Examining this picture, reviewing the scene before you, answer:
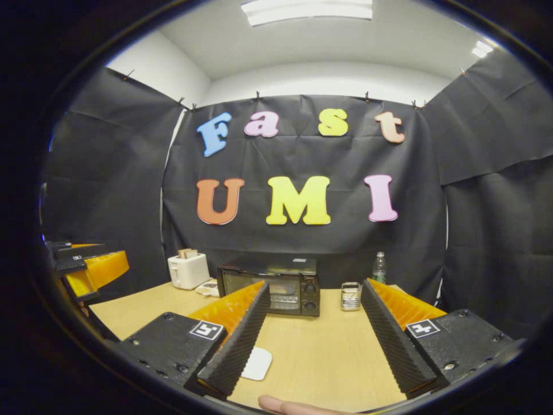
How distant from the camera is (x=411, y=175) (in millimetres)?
881

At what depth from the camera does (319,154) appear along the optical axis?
1.043m

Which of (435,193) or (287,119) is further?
(287,119)

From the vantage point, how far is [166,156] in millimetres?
992

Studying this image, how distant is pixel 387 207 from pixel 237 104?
1.271m

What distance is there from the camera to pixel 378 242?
0.875 m

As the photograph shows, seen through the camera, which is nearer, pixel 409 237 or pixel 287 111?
pixel 409 237

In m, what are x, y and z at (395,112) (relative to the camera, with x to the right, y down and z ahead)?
(0.809, -0.801, 0.962)

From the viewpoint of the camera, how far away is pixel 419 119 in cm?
90.1

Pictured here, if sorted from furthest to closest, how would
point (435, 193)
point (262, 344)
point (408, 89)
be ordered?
point (408, 89)
point (435, 193)
point (262, 344)

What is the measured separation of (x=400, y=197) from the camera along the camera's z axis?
34.66 inches

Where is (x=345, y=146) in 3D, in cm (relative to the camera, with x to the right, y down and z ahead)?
(40.8, -42.8, 101.4)

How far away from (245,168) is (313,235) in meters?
0.597

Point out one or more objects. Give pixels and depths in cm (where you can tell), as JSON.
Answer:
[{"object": "oven", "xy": [276, 293], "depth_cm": 55.7}, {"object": "plate", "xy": [257, 363]}]

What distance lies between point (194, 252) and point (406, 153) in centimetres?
138.6

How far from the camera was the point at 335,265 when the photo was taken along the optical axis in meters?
0.914

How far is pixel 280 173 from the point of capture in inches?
42.19

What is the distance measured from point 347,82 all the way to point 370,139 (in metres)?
0.699
